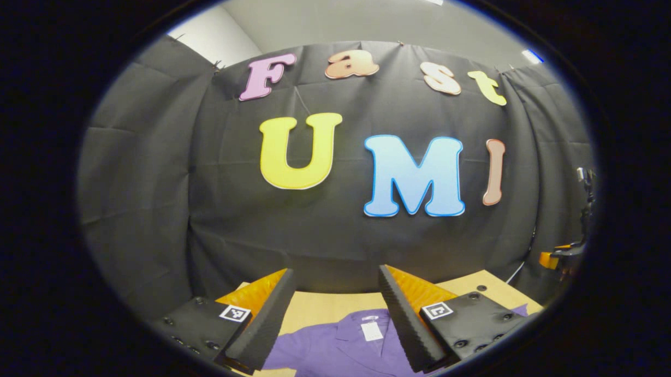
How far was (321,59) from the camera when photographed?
74.8 centimetres

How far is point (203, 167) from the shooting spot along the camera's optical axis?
78.0 centimetres

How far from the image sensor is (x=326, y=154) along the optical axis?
68.5 centimetres

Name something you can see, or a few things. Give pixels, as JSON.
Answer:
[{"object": "purple cloth garment", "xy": [336, 347]}]

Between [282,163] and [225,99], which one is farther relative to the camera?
[225,99]

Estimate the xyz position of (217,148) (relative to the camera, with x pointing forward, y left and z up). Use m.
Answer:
(0.779, 0.662, 0.256)

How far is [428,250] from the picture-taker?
0.612 metres

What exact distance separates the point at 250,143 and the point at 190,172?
502 mm

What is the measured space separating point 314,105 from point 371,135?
0.323m

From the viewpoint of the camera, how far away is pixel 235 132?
2.548 ft

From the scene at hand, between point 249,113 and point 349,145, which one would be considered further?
point 249,113

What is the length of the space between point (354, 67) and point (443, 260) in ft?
3.919

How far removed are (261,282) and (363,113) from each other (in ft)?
2.477

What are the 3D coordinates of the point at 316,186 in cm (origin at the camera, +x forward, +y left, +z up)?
(67.3, 7.2, 0.7)

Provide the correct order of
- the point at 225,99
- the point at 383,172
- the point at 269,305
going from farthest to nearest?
the point at 225,99 → the point at 383,172 → the point at 269,305

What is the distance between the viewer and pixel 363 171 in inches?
25.80

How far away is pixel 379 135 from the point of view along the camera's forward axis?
2.162 feet

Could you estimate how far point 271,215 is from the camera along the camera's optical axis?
69.9cm
